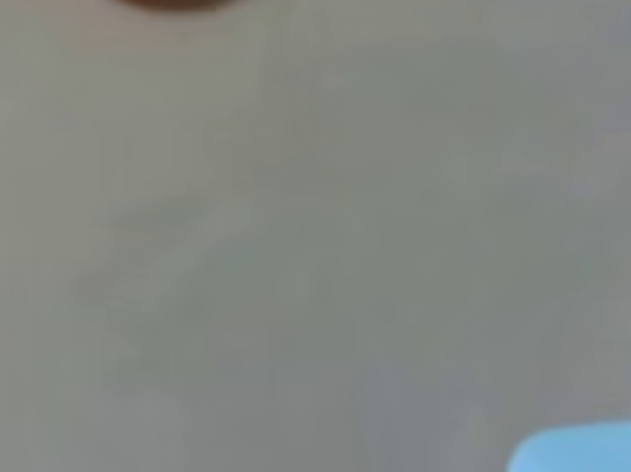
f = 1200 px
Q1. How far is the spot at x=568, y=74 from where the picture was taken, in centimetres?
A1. 38.7 centimetres.

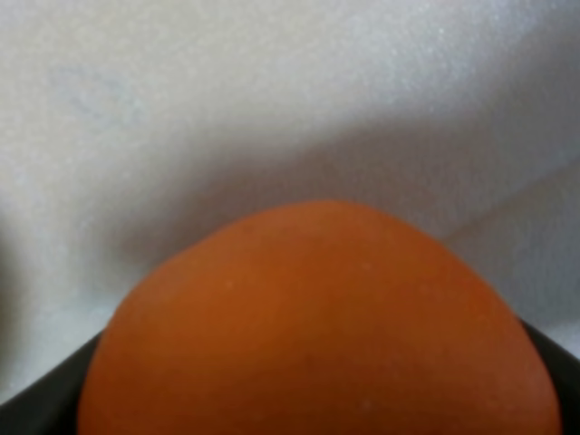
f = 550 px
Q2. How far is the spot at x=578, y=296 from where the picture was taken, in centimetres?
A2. 11.4 centimetres.

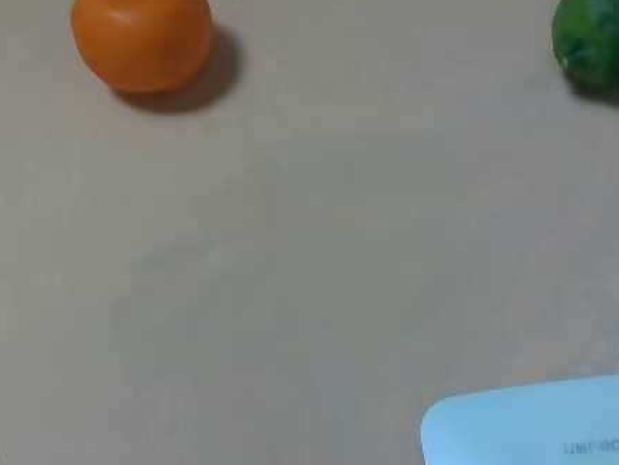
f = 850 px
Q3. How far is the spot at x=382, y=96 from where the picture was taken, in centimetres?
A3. 41.7 centimetres.

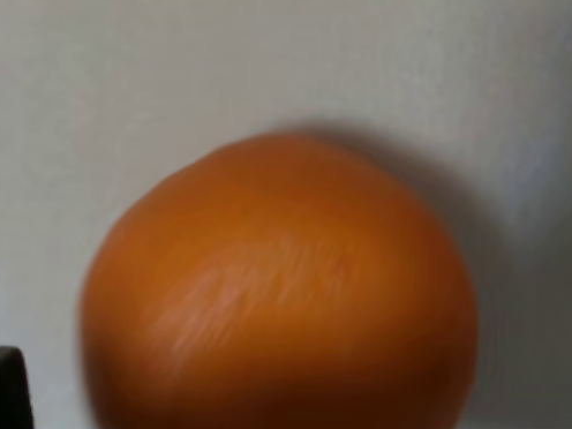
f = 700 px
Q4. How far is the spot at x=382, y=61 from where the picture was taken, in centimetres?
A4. 14.0 centimetres.

